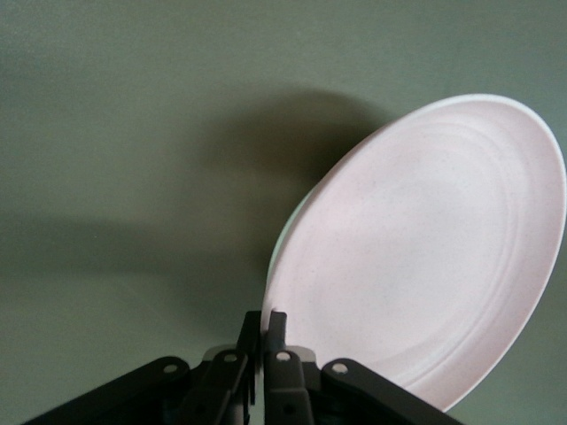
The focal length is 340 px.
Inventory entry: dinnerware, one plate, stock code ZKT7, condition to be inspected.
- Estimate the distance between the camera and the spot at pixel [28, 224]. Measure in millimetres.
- 194 millimetres
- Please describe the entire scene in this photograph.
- A black two-fingered gripper at the bottom of the view is holding a pale, pinkish-white plate by its rim. The plate is tilted and occupies the right side of the picture. Behind it is a plain grey-green surface on which dark, soft shadows fall.
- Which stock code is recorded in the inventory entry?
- The recorded stock code is ZKT7.
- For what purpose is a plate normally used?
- A plate is normally used for serving or holding food.
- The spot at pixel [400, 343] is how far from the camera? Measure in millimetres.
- 212 millimetres
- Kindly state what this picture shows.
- The picture shows a black gripper grasping the edge of a pale plate above a plain grey-green surface.
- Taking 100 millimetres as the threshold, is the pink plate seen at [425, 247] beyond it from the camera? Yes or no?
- Yes
